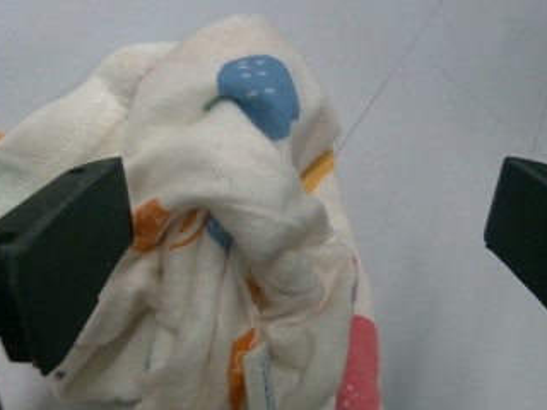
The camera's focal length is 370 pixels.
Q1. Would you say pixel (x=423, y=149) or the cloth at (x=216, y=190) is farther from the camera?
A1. Pixel (x=423, y=149), it's more distant.

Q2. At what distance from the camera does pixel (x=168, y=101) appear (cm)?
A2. Around 9.9 cm.

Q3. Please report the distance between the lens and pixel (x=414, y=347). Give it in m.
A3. The camera is 0.141 m from pixel (x=414, y=347).

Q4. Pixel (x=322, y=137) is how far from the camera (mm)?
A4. Depth: 136 mm.

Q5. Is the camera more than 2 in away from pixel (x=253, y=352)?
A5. Yes

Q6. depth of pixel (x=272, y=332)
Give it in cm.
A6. About 9.8 cm.

